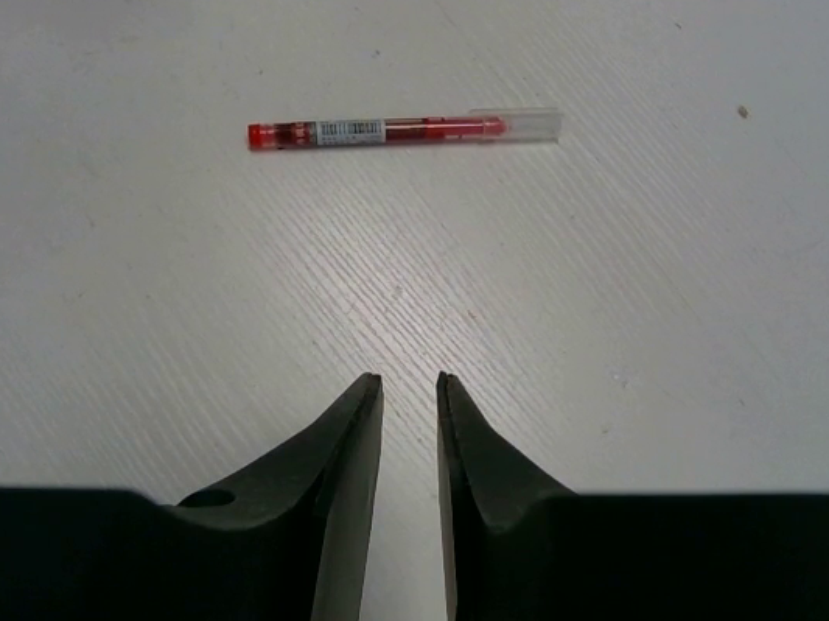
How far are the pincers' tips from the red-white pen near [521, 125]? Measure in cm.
About 18.0 cm from the red-white pen near [521, 125].

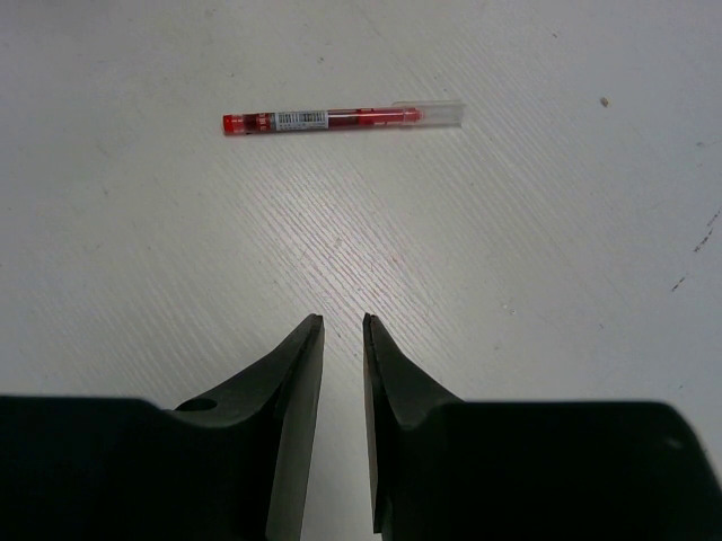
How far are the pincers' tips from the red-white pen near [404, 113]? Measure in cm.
About 16.2 cm from the red-white pen near [404, 113].

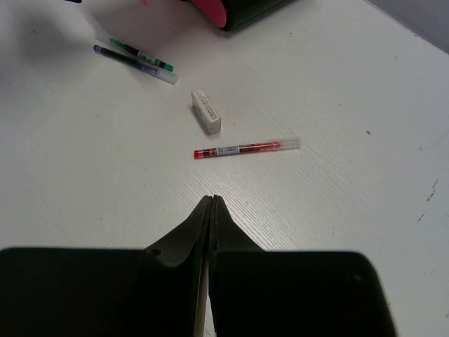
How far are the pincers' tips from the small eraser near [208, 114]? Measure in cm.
About 21.8 cm from the small eraser near [208, 114].

